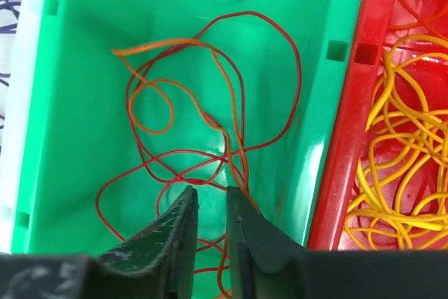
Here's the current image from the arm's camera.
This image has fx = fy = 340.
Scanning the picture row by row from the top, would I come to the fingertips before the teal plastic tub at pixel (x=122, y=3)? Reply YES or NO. NO
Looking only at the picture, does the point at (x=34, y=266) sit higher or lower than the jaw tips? lower
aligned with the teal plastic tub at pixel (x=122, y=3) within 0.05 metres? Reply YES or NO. NO
